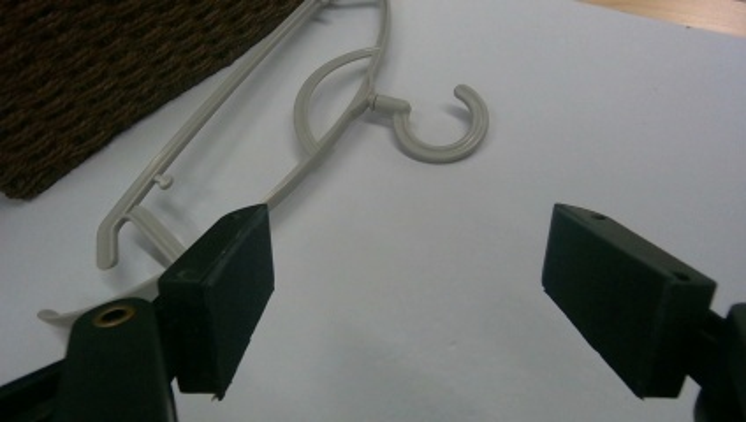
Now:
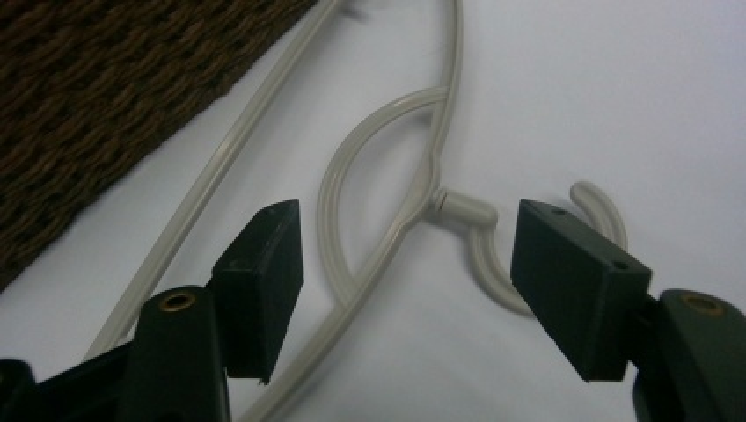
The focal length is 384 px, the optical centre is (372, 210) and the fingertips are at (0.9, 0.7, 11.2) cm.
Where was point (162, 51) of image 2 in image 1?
[192, 23]
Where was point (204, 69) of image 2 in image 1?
[217, 43]
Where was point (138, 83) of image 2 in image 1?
[173, 42]
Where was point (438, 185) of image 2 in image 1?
[372, 92]
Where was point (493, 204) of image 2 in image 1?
[408, 100]
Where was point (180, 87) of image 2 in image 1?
[199, 51]
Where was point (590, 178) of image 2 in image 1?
[466, 82]
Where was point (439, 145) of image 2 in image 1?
[374, 73]
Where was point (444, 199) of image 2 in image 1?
[375, 98]
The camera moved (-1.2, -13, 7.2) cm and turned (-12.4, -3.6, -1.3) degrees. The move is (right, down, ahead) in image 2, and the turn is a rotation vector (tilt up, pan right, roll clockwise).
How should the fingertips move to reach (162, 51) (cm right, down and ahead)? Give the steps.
Same point in image 1: (192, 23)
Lens distortion: small
With the camera's turn undone = (192, 23) rotated by (12.4, 3.6, 1.3) degrees = (203, -91)
Shift in y = -91 - 51 = -142 px
Pixels from centre = -91 - 210 = -301 px
Depth = (focal length * move down - pixels from centre * move ahead) / shift = (384 * (-13) - (-301) * 7.2) / (-142) = (-4992 - (-2167.2)) / (-142) = -2824.8 / (-142) = 19.9 cm
Right of the camera = (x - centre x) * depth / focal length = (162 - 372) * 19.9 / 384 = -10.9 cm
Down from the camera = (y - centre y) * depth / focal length = (51 - 210) * 19.9 / 384 = -8.2 cm
From the fingertips = (right, down, depth) - fingertips = (-10.9, -8.2, 19.9) - (0.9, 0.7, 11.2) = (-11.8, -8.9, 8.7) cm
Between the fingers? no
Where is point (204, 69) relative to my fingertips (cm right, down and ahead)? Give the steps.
Same point in image 1: (217, 43)
Lens distortion: small
With the camera's turn undone = (217, 43) rotated by (12.4, 3.6, 1.3) degrees = (232, -66)
Shift in y = -66 - 69 = -135 px
Pixels from centre = -66 - 210 = -276 px
Depth = (focal length * move down - pixels from centre * move ahead) / shift = (384 * (-13) - (-276) * 7.2) / (-135) = (-4992 - (-1987.2)) / (-135) = -3004.8 / (-135) = 22.3 cm
Right of the camera = (x - centre x) * depth / focal length = (204 - 372) * 22.3 / 384 = -9.8 cm
Down from the camera = (y - centre y) * depth / focal length = (69 - 210) * 22.3 / 384 = -8.2 cm
From the fingertips = (right, down, depth) - fingertips = (-9.8, -8.2, 22.3) - (0.9, 0.7, 11.2) = (-10.7, -8.9, 11.1) cm
Between the fingers? no
